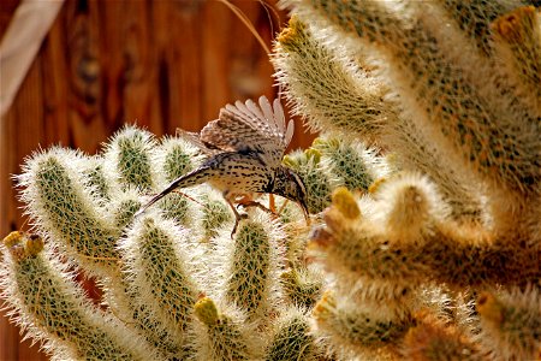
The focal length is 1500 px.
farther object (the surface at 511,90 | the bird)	The bird.
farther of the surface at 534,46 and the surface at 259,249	The surface at 259,249.
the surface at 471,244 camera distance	1.164 m.
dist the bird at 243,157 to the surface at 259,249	0.093 m.
